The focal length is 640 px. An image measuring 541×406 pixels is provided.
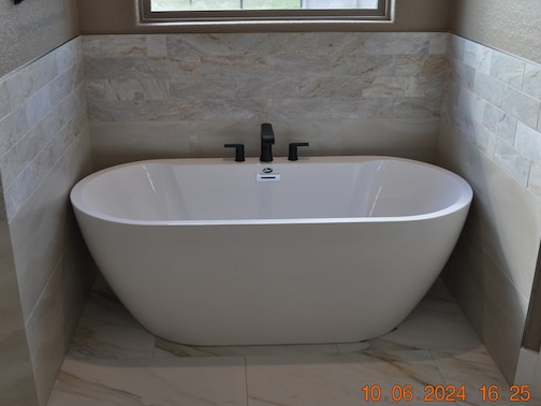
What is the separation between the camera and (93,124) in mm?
3056

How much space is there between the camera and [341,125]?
3133mm

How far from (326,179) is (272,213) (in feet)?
1.02

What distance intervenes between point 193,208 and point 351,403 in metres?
1.23

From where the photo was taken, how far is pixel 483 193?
2.62 meters

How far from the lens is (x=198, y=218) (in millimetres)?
3080

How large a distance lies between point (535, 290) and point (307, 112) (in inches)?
54.0

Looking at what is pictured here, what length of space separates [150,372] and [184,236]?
587 millimetres

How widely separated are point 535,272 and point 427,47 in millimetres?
1291

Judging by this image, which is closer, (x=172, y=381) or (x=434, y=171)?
(x=172, y=381)

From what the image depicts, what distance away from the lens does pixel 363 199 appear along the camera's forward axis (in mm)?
3066

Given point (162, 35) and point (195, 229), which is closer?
point (195, 229)

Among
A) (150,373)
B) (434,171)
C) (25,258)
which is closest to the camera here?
(25,258)

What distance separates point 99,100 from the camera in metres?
3.02

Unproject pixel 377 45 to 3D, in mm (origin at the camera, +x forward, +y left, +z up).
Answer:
(3005, -503, 741)

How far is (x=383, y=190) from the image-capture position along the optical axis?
3033mm

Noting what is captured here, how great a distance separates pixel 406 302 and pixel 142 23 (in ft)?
5.74

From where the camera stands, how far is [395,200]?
3.01 m

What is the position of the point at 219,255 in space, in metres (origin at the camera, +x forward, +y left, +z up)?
(2.34, 0.19, -0.19)

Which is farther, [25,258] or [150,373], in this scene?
[150,373]

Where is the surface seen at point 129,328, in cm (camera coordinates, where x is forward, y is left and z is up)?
(275, 61, -54)

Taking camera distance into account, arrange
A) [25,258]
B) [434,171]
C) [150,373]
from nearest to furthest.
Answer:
[25,258], [150,373], [434,171]

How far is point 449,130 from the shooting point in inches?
120
